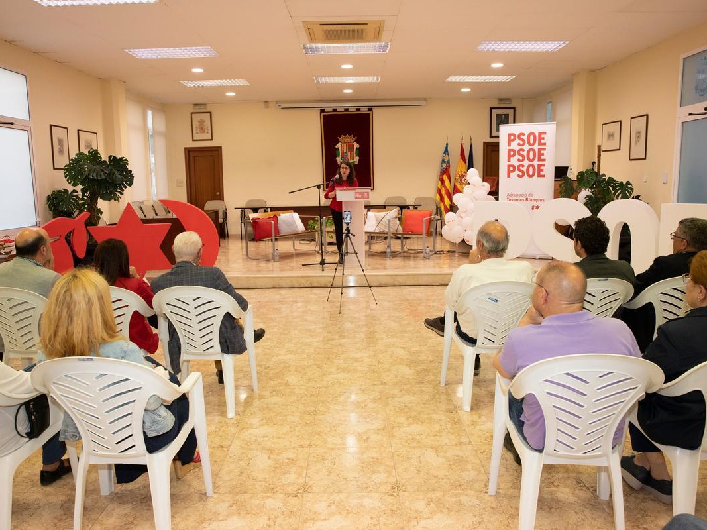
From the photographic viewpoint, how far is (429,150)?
41.8 feet

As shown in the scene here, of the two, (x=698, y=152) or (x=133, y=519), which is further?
(x=698, y=152)

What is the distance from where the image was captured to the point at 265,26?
20.4 ft

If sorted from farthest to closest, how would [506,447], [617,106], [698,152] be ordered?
[617,106], [698,152], [506,447]

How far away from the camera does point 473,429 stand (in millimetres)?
3086

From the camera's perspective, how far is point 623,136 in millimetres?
8472

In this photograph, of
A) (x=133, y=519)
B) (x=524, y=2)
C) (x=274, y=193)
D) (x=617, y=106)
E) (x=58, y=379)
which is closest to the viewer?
(x=58, y=379)

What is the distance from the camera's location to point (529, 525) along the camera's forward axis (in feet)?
6.51

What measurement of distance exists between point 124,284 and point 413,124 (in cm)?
1033

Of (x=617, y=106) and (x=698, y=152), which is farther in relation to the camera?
(x=617, y=106)

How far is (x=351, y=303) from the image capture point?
6235 millimetres

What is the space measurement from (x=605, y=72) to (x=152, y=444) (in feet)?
30.8

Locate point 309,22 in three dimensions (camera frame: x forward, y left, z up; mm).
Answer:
(6042, 490, 2704)

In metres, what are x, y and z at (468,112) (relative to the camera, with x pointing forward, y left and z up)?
(12.59, -2.66, 3.53)

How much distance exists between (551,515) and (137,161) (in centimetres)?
1044

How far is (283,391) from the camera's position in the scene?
3.67m

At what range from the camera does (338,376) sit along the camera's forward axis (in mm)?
3929

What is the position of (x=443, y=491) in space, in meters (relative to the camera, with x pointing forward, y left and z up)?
(2.47, -0.41, -1.03)

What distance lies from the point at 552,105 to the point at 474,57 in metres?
4.16

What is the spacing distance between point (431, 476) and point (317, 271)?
16.4 feet

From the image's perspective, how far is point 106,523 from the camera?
2.25 metres

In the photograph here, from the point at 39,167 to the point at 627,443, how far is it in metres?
7.73

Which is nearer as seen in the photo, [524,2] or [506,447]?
[506,447]
